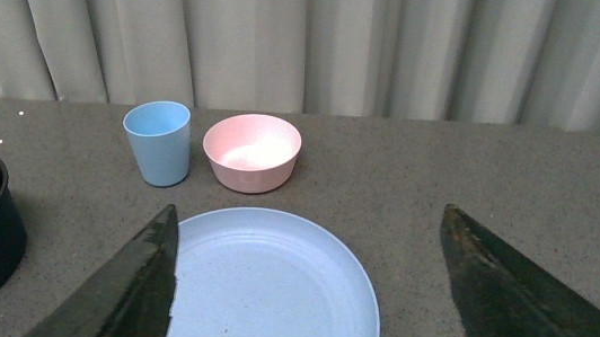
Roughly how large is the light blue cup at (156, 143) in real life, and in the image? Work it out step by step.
Real span: about 10.6 cm
Opposite edges: (156, 102), (156, 185)
Span in pixels = 185 - 102 = 83 px
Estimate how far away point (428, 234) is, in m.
0.478
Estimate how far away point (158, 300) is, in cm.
8.5
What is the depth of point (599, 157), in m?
0.596
